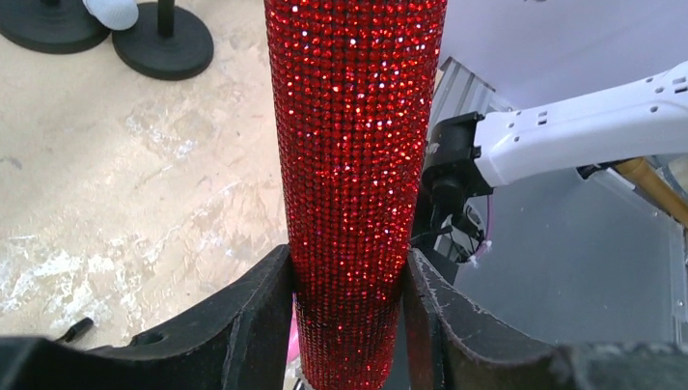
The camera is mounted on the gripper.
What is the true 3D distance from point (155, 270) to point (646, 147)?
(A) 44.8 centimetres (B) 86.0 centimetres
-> (A)
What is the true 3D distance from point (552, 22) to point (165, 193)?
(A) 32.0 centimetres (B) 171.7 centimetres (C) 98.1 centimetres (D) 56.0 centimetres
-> (D)
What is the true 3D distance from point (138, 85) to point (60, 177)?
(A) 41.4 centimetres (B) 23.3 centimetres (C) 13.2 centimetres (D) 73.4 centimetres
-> (C)
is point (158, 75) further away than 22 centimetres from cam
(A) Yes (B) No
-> (A)
